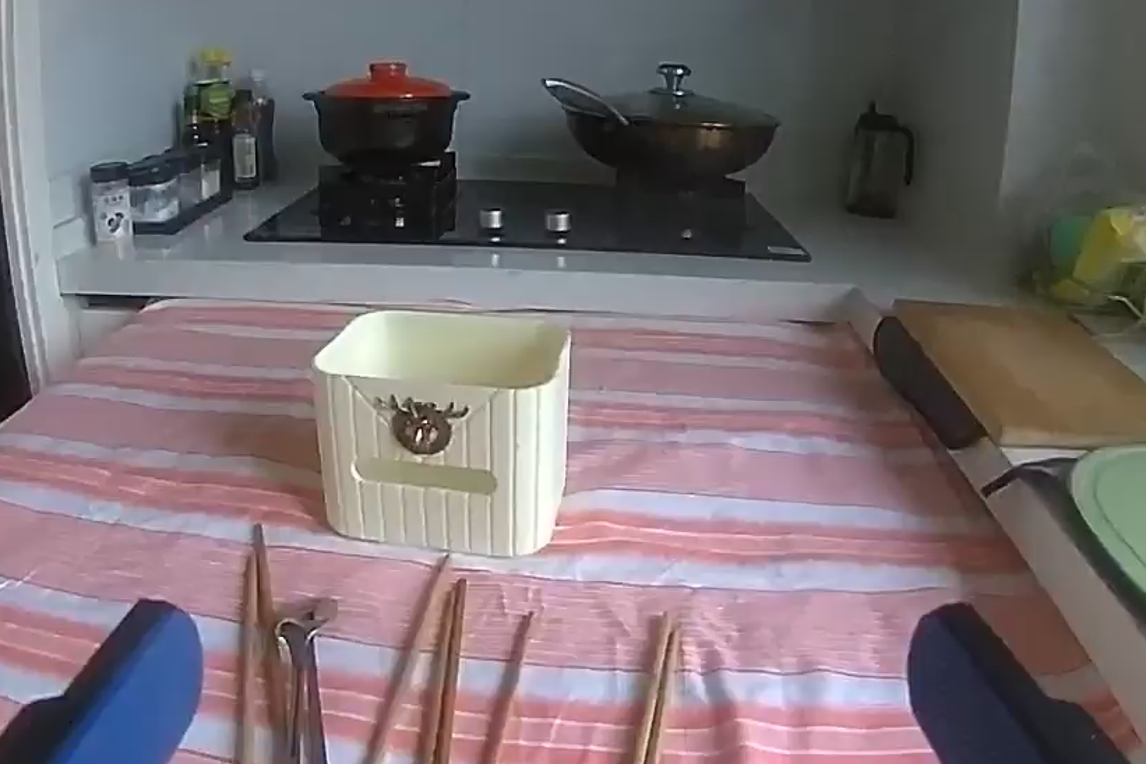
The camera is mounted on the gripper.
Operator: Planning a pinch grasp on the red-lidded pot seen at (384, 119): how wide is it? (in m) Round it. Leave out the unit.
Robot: 0.23
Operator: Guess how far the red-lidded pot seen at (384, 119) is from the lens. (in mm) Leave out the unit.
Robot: 1174
